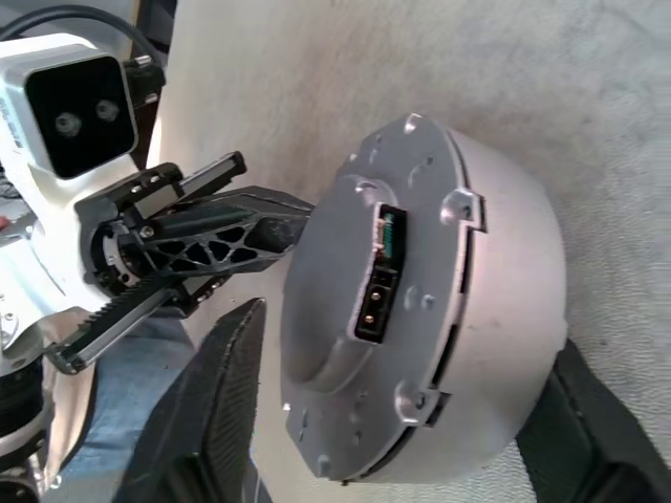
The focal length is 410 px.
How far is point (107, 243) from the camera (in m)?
0.156
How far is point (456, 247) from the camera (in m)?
0.067
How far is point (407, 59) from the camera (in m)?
0.185
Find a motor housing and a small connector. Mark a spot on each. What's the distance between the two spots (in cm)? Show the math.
Motor housing: at (419, 314), depth ≈ 7.1 cm
Small connector: at (380, 275), depth ≈ 8.0 cm
Difference across the image ≈ 0.9 cm
Depth difference = 8.0 - 7.1 = 0.9 cm
Distance = √(difference across the image² + depth difference²) = √(0.9² + 0.9²) = 1.3 cm
